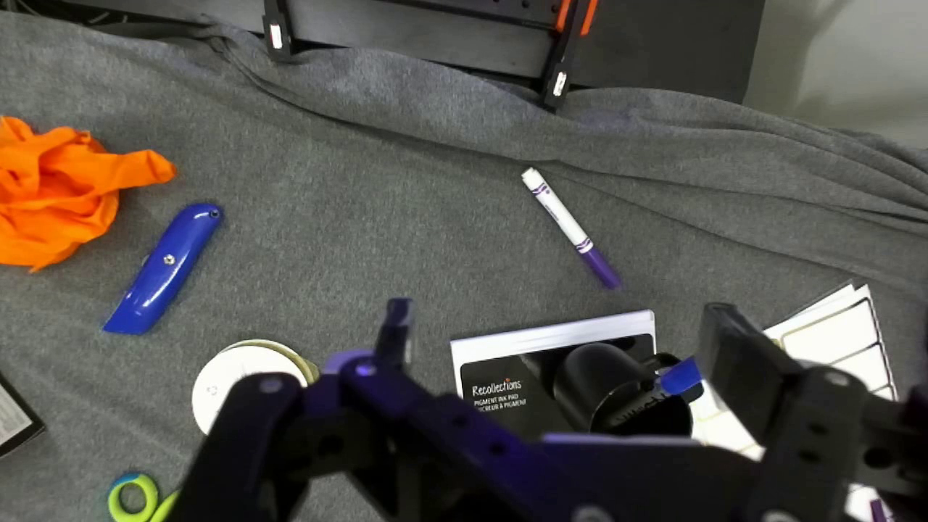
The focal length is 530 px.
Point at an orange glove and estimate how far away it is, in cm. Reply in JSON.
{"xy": [62, 178], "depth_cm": 40.3}
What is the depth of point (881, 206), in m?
0.501
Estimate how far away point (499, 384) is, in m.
0.496
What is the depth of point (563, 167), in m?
0.477
